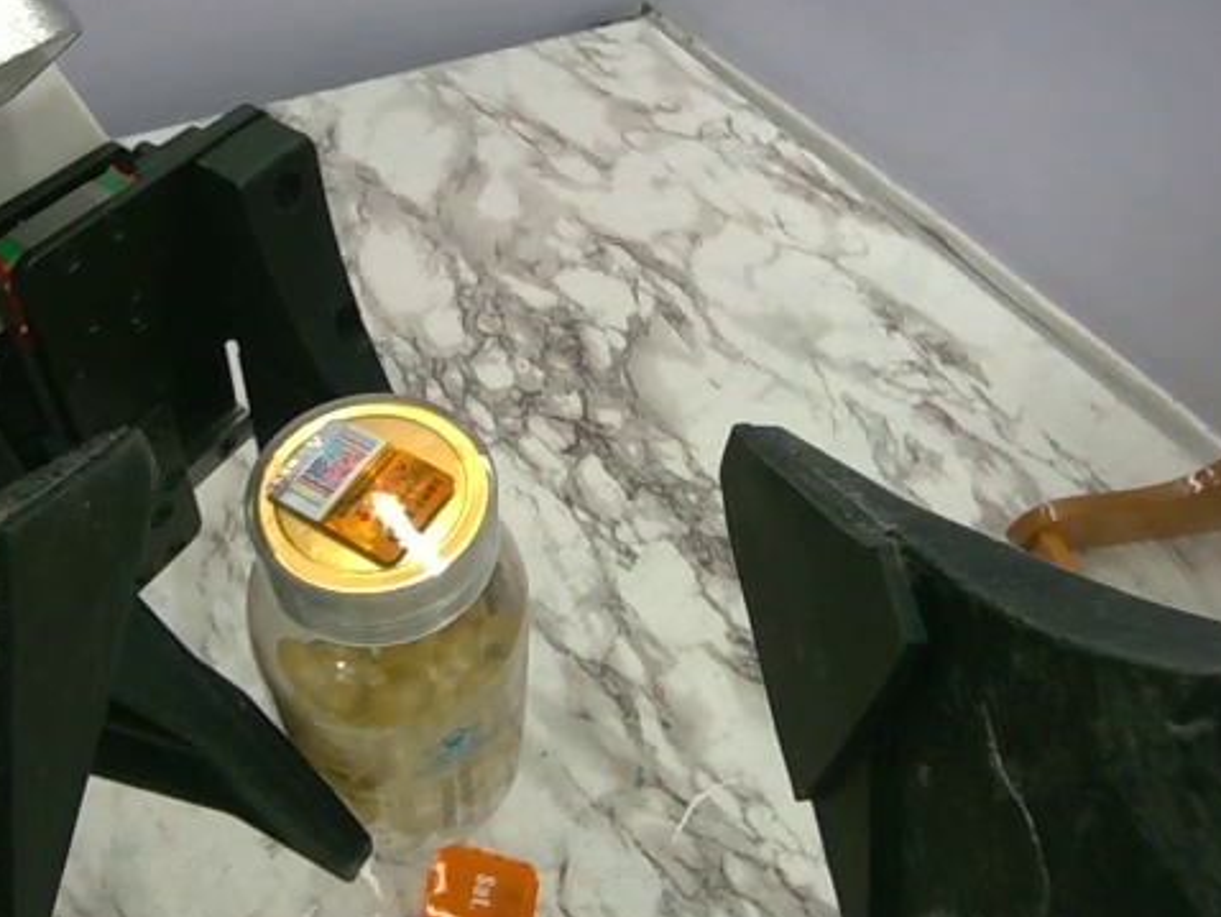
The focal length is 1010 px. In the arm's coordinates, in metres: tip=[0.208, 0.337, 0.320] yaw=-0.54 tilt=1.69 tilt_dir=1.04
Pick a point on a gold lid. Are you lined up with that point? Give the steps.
Gold lid: at (333, 586)
Going straight down, the gripper lands at: (430, 485)
Gap right in the image ≈ -0.013 m
Gap up in the image ≈ -0.017 m
Image right, in the arm's axes = (cos(yaw), sin(yaw)) = (cos(-0.54), sin(-0.54)) = (0.858, -0.514)
Image up, in the arm's axes = (-sin(yaw), cos(yaw)) = (0.514, 0.858)
Move = gap right · image right + gap up · image up = -0.013 · (0.858, -0.514) + (-0.017) · (0.514, 0.858) = (-0.020, -0.008) m
Target = tip + move = (0.208, 0.337) + (-0.020, -0.008) = (0.188, 0.329) m
Distance to move = √((-0.020)² + (-0.008)²) = 0.022 m
Lined up (within 0.02 m)? 0.022 ≥ 0.02, so no
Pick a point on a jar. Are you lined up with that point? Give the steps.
Jar: at (389, 586)
Going straight down, the gripper lands at: (430, 485)
Gap right in the image ≈ -0.005 m
Gap up in the image ≈ -0.017 m
Image right, in the arm's axes = (cos(yaw), sin(yaw)) = (cos(-0.54), sin(-0.54)) = (0.858, -0.514)
Image up, in the arm's axes = (-sin(yaw), cos(yaw)) = (0.514, 0.858)
Move = gap right · image right + gap up · image up = -0.005 · (0.858, -0.514) + (-0.017) · (0.514, 0.858) = (-0.013, -0.012) m
Target = tip + move = (0.208, 0.337) + (-0.013, -0.012) = (0.195, 0.325) m
Distance to move = √((-0.013)² + (-0.012)²) = 0.018 m
Lined up (within 0.02 m)? 0.018 < 0.02, so yes
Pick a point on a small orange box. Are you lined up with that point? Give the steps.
Small orange box: at (481, 890)
Going straight down, the gripper lands at: (430, 485)
Gap right in the image ≈ 0.044 m
Gap up in the image ≈ 0.023 m (as if seen from straight overhead; perspective puts the point's pixel below the landing spot)
Image right, in the arm's axes = (cos(yaw), sin(yaw)) = (cos(-0.54), sin(-0.54)) = (0.858, -0.514)
Image up, in the arm's axes = (-sin(yaw), cos(yaw)) = (0.514, 0.858)
Move = gap right · image right + gap up · image up = 0.044 · (0.858, -0.514) + 0.023 · (0.514, 0.858) = (0.050, -0.003) m
Target = tip + move = (0.208, 0.337) + (0.050, -0.003) = (0.258, 0.334) m
Distance to move = √(0.050² + (-0.003)²) = 0.050 m
Lined up (within 0.02 m)? 0.050 ≥ 0.02, so no
